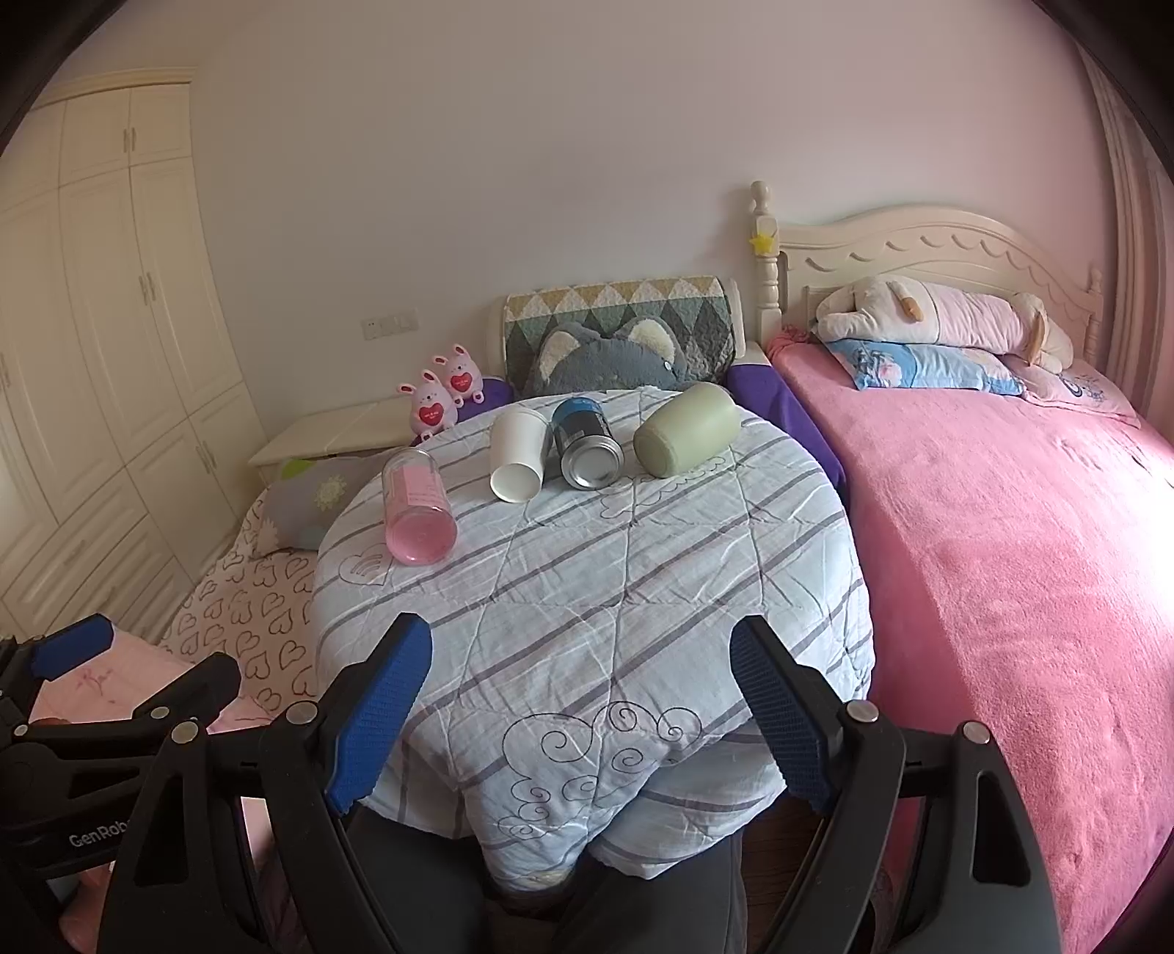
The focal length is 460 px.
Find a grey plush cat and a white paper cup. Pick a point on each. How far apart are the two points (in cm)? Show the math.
Grey plush cat: at (577, 359), depth ≈ 112.8 cm
White paper cup: at (519, 439), depth ≈ 46.4 cm
Offset across the image ≈ 31.1 cm
Depth offset = 112.8 - 46.4 = 66.4 cm
Straight-line distance = √(offset across the image² + depth offset²) = √(31.1² + 66.4²) = 73.3 cm
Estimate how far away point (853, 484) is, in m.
0.686
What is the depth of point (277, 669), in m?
0.828
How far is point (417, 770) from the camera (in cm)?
32.8
